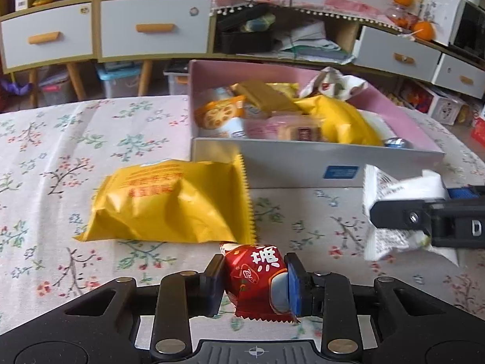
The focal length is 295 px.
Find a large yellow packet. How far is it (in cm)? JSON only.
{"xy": [175, 207], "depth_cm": 16.2}
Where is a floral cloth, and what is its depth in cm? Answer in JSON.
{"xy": [21, 169], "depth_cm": 21.4}
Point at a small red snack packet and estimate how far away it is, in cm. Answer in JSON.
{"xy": [259, 282], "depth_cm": 11.7}
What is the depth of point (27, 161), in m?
0.224
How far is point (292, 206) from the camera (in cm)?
22.7
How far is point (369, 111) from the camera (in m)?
0.380
